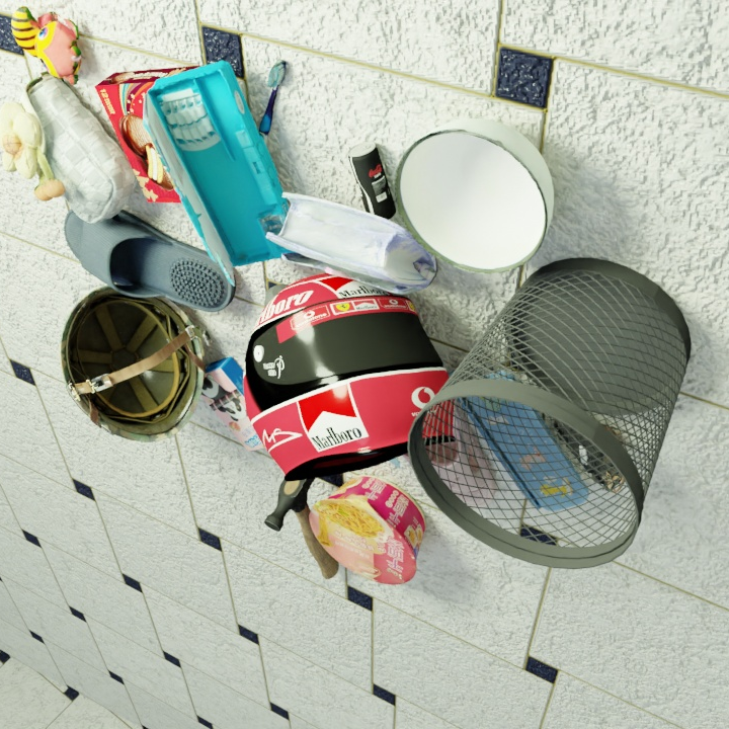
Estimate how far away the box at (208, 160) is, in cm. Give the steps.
Edge pixels: (176, 73), (262, 262)
Physical size ≈ 22.2 cm
Size in the image = sqrt((262 - 176)^2 + (262 - 73)^2) = 208 px
Focal length ≈ 930 px
Depth = focal length * physical size / size in the image = 930 * 22.2 / 208 = 99.3 cm
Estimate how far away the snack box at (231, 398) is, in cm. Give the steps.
Edge pixels: (226, 357), (251, 451)
Physical size ≈ 14.6 cm
Size in the image = sqrt((251 - 226)^2 + (451 - 357)^2) = 97 px
Depth = focal length * physical size / size in the image = 930 * 14.6 / 97 = 140.0 cm
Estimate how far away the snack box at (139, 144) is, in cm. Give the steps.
Edge pixels: (149, 69), (150, 202)
Physical size ≈ 15.4 cm
Size in the image = sqrt((150 - 149)^2 + (202 - 69)^2) = 133 px
Depth = focal length * physical size / size in the image = 930 * 15.4 / 133 = 107.7 cm
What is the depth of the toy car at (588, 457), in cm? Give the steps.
Edge pixels: (559, 422), (614, 492)
Physical size ≈ 10.0 cm
Size in the image = sqrt((614 - 559)^2 + (492 - 422)^2) = 89 px
Depth = focal length * physical size / size in the image = 930 * 10.0 / 89 = 104.5 cm
